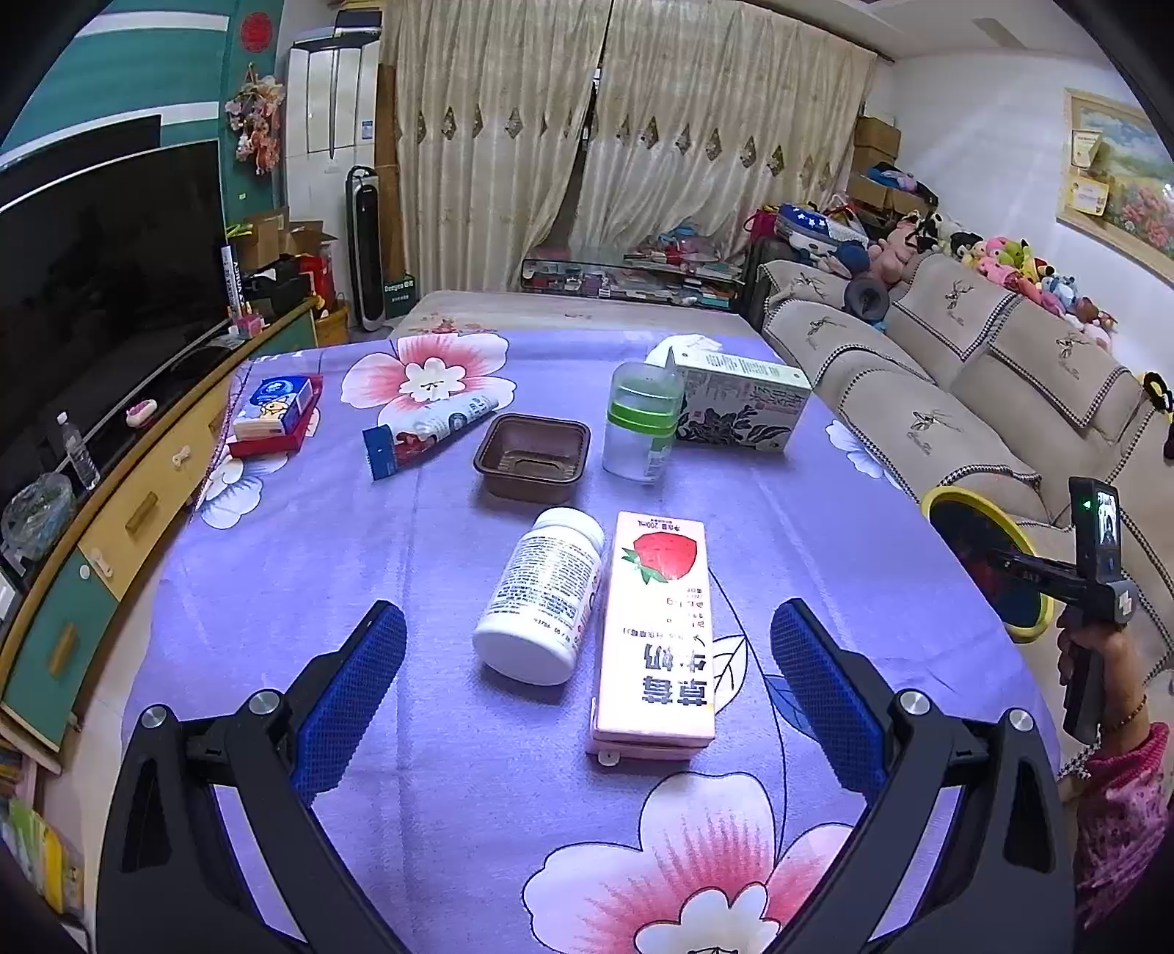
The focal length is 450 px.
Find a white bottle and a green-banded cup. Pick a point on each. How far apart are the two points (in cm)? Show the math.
White bottle: pixel (544, 595), depth: about 18.8 cm
Green-banded cup: pixel (643, 423), depth: about 29.2 cm
Gap across the image: about 10.4 cm
Depth gap = 29.2 - 18.8 = 10.4 cm
Straight-line distance = sqrt(gap across the image^2 + depth gap^2) = sqrt(10.4^2 + 10.4^2) = 14.7 cm
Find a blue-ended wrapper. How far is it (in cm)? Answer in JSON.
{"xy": [426, 434], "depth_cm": 31.0}
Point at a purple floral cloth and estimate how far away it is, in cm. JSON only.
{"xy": [367, 573], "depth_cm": 23.8}
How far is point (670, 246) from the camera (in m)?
2.46
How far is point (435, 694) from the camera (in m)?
0.19
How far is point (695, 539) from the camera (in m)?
0.23
